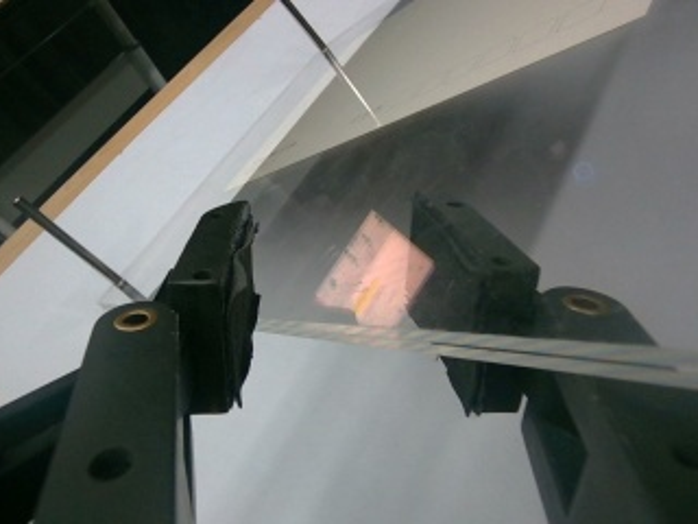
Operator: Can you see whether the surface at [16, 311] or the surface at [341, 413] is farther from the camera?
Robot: The surface at [16, 311], by depth.
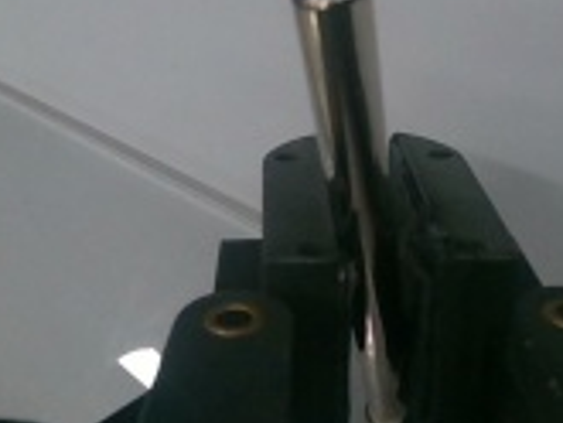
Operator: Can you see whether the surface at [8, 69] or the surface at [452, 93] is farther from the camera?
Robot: The surface at [8, 69], by depth.
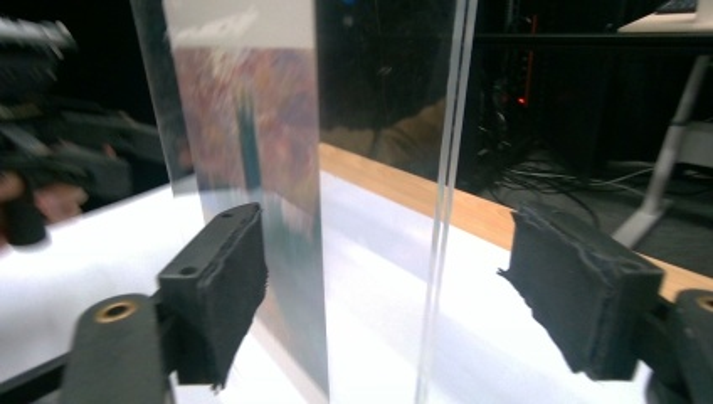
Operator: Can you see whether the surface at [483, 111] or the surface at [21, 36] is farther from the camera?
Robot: The surface at [483, 111], by depth.
